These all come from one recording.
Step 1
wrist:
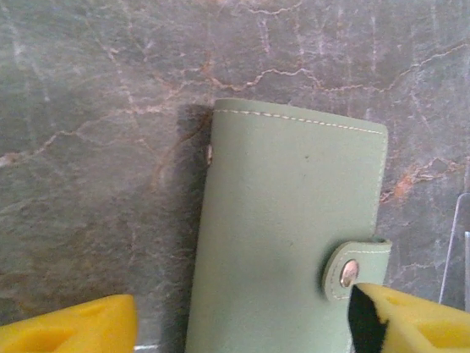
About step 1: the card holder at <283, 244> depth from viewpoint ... 10.0 cm.
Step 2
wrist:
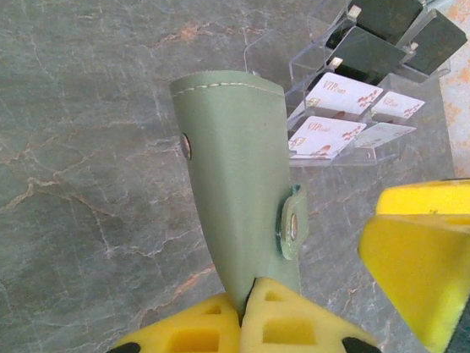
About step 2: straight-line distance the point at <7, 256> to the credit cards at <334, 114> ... 24.6 cm.
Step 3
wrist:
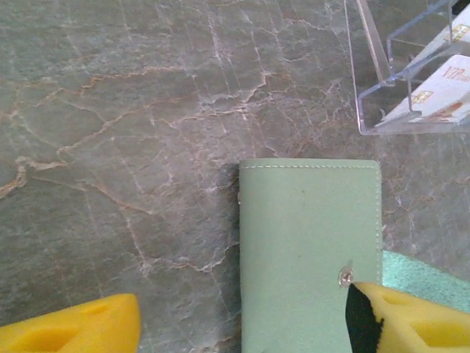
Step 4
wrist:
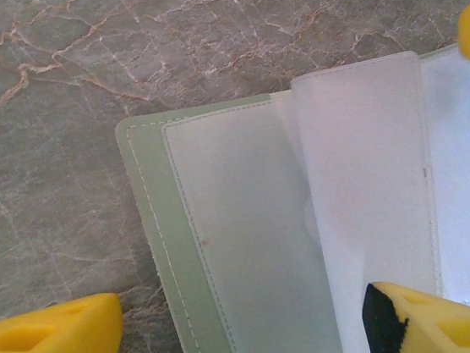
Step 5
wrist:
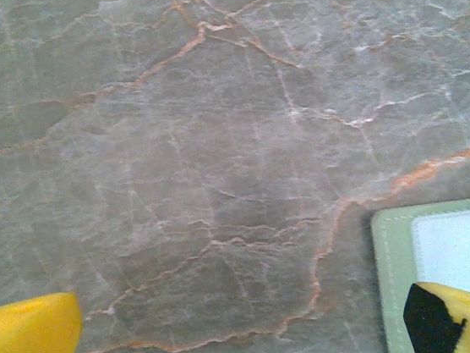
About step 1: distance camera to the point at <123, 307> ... 8.3 cm.
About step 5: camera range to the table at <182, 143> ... 13.7 cm.
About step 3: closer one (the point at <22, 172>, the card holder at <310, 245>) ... The point at <22, 172>.
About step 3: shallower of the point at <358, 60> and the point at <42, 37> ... The point at <42, 37>.
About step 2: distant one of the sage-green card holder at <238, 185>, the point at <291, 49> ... The point at <291, 49>.
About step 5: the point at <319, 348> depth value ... 12.7 cm.
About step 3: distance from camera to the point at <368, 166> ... 15.2 cm.
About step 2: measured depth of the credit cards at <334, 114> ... 28.1 cm.
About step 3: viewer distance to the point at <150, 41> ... 13.0 cm.
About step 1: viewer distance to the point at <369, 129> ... 11.8 cm.
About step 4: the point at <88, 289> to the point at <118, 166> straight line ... 4.2 cm.
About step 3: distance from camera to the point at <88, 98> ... 11.7 cm.
